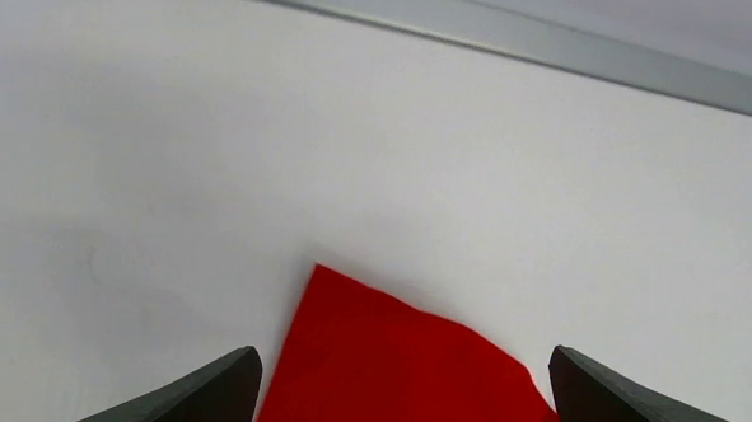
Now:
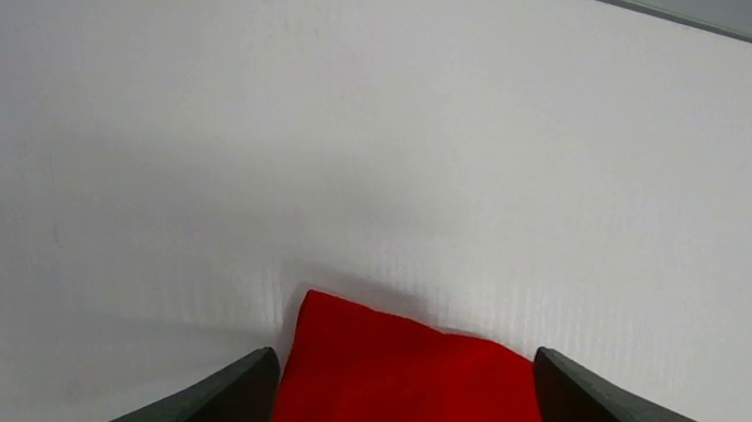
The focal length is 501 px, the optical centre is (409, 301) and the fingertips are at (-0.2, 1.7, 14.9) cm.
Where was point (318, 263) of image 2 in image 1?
[326, 247]
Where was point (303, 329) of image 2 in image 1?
[309, 295]
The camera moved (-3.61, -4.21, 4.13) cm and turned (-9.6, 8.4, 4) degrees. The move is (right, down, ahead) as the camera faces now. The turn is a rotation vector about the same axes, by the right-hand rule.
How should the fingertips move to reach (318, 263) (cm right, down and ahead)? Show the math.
In image 1: (326, 247)
Lens distortion: small
Corrected for the turn = (326, 247) rotated by (9.6, -8.4, -4) degrees = (237, 165)
Shift in y = 165 - 263 = -98 px
Pixels from centre = 165 - 301 = -136 px
Depth = (focal length * move down - pixels from centre * move ahead) / shift = (501 * (-4.21) - (-136) * 4.13) / (-98) = (-2109.21 - (-561.68)) / (-98) = -1547.53 / (-98) = 15.8 cm
Right of the camera = (x - centre x) * depth / focal length = (318 - 409) * 15.8 / 501 = -2.9 cm
Down from the camera = (y - centre y) * depth / focal length = (263 - 301) * 15.8 / 501 = -1.2 cm
From the fingertips = (right, down, depth) - fingertips = (-2.9, -1.2, 15.8) - (-0.2, 1.7, 14.9) = (-2.7, -2.9, 0.9) cm
Between the fingers? no
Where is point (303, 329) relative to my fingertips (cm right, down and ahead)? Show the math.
In image 1: (309, 295)
Lens distortion: small
Corrected for the turn = (309, 295) rotated by (9.6, -8.4, -4) degrees = (224, 218)
Shift in y = 218 - 329 = -111 px
Pixels from centre = 218 - 301 = -83 px
Depth = (focal length * move down - pixels from centre * move ahead) / shift = (501 * (-4.21) - (-83) * 4.13) / (-111) = (-2109.21 - (-342.79)) / (-111) = -1766.42 / (-111) = 15.9 cm
Right of the camera = (x - centre x) * depth / focal length = (303 - 409) * 15.9 / 501 = -3.4 cm
Down from the camera = (y - centre y) * depth / focal length = (329 - 301) * 15.9 / 501 = 0.9 cm
From the fingertips = (right, down, depth) - fingertips = (-3.4, 0.9, 15.9) - (-0.2, 1.7, 14.9) = (-3.2, -0.8, 1.0) cm
Between the fingers? maybe
